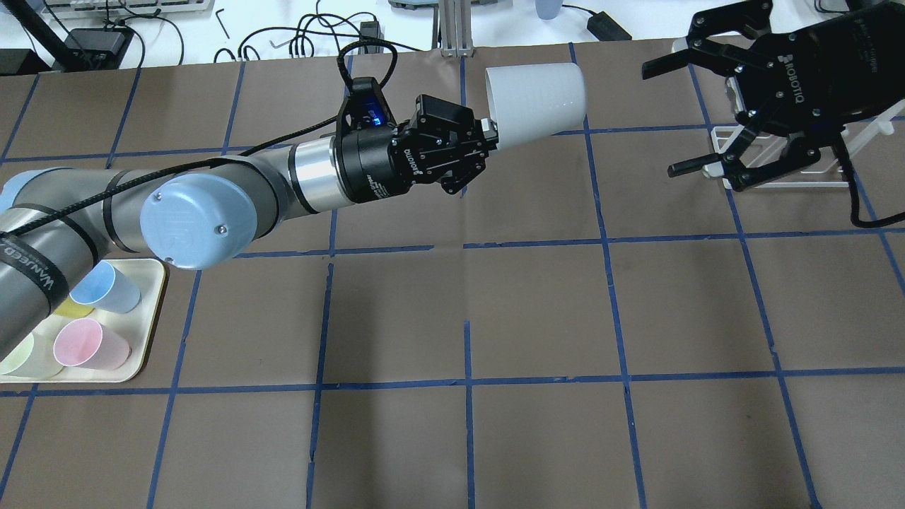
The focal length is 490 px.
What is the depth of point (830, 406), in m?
0.744
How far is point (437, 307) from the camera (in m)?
0.839
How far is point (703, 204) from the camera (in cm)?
89.5
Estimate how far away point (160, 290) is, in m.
0.872
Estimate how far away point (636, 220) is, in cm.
88.8
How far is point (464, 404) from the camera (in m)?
0.771
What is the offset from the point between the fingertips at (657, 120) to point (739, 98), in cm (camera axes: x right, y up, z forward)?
5.5, 1.0, -2.7
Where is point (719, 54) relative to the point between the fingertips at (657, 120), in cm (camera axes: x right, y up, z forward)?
4.0, 4.7, -2.5
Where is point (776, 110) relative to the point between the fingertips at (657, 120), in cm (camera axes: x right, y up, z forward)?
7.4, -0.4, -4.4
